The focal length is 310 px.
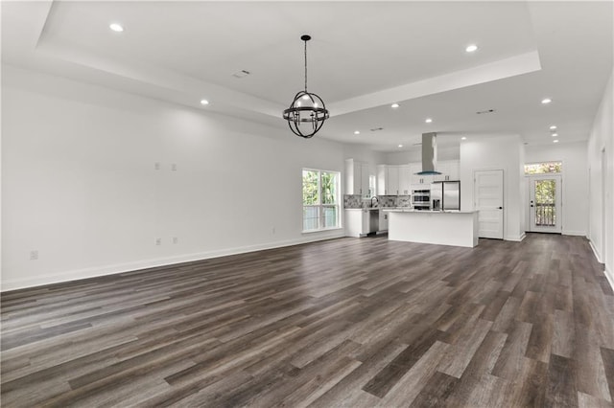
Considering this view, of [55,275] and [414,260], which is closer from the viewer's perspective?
[55,275]

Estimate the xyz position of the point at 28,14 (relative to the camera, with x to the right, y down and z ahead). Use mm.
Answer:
(-2878, -1957, 3182)

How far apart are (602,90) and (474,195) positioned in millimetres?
4791

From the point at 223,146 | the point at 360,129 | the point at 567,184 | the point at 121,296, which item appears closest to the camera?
the point at 121,296

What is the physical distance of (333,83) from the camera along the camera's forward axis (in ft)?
17.9

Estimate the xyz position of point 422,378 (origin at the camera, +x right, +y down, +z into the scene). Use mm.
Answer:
(780, 1182, 2080)

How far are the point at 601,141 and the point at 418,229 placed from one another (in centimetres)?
412

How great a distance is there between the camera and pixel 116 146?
5.21 m

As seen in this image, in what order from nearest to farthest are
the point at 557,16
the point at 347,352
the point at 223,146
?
the point at 347,352 < the point at 557,16 < the point at 223,146

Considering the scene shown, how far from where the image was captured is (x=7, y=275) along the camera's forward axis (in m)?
4.20

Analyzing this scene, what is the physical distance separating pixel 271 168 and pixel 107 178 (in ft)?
11.8

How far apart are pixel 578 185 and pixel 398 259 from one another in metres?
8.07

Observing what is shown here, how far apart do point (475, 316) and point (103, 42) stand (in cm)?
554

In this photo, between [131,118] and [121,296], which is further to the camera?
[131,118]

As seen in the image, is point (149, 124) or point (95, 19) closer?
point (95, 19)

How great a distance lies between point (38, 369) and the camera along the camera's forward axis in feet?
7.41

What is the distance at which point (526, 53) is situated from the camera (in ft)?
14.3

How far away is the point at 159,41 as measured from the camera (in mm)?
4027

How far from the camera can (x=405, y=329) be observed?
2855mm

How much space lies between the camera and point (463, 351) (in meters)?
2.46

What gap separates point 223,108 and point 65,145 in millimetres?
2695

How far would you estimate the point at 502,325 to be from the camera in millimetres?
2957

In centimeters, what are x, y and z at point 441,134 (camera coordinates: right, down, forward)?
(381, -197, 871)
